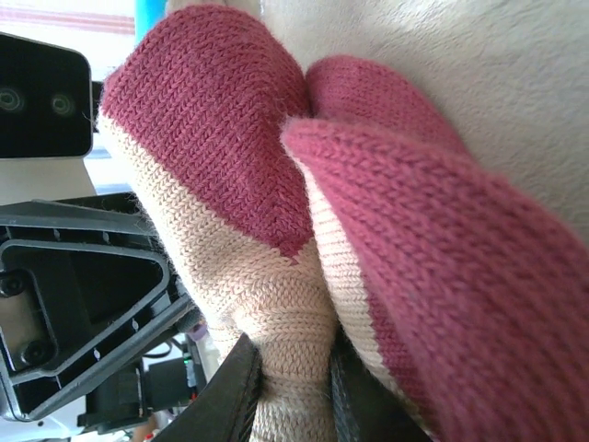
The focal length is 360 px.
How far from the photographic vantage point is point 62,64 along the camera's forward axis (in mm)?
131

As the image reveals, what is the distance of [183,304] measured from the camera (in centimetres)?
9.9

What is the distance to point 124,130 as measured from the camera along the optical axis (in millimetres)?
70

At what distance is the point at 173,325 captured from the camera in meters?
0.110

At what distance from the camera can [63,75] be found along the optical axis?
5.22 inches

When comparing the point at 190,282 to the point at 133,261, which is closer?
the point at 190,282

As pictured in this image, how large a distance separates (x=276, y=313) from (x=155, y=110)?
0.047 metres

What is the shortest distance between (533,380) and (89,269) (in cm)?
12.3

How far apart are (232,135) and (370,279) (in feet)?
0.123

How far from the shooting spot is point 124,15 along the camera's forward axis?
24.66 inches

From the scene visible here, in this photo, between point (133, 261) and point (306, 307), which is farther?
point (133, 261)

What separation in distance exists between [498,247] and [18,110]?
15.0 centimetres

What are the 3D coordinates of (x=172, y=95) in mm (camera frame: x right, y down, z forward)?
(-22, -23, 68)

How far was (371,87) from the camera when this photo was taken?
0.219 feet

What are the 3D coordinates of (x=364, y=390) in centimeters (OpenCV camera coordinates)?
(1.3, 3.0, 6.2)

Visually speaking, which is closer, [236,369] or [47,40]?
[236,369]

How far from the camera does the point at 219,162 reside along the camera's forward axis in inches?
2.83

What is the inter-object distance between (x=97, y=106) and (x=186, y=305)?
0.322 ft

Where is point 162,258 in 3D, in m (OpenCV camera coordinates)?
(-0.038, 0.011, 0.105)

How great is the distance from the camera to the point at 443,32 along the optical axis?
6.1cm

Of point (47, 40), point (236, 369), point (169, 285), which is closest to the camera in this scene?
point (236, 369)

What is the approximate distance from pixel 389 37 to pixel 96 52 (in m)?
0.711

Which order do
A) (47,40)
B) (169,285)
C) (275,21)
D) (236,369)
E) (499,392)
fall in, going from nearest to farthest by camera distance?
(499,392) → (236,369) → (169,285) → (275,21) → (47,40)
